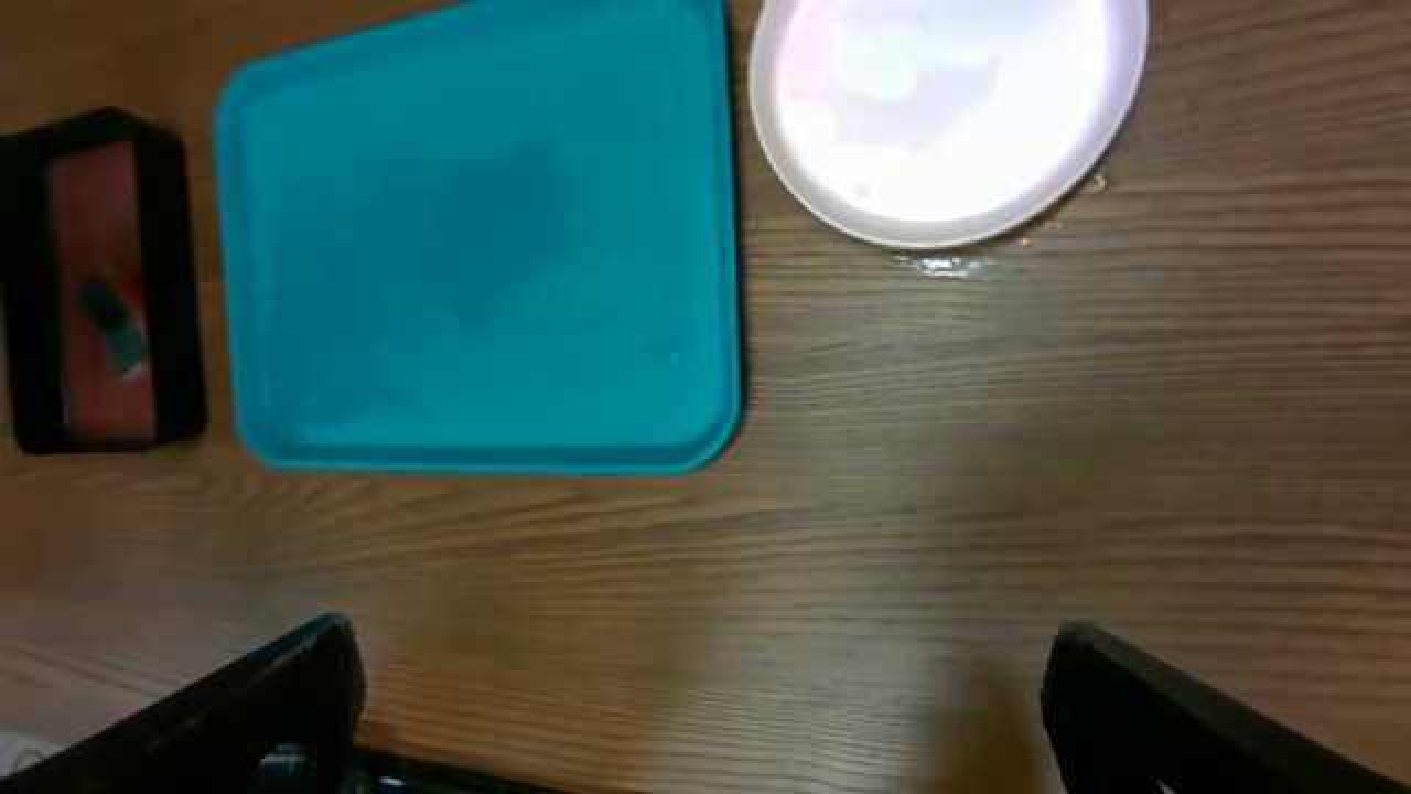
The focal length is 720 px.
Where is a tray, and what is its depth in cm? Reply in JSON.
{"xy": [477, 243], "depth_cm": 47.9}
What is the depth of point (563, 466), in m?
0.45
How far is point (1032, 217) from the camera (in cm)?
36.1
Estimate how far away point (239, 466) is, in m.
0.57
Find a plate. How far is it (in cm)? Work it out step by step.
Pixel: (949, 100)
Edges: (755, 125), (1121, 125)
Size in pixels = 1121 - 755 = 366 px
Real size ≈ 17.4 cm
Depth = focal length × real size / size in pixels = 720 × 17.4 / 366 = 34.2 cm
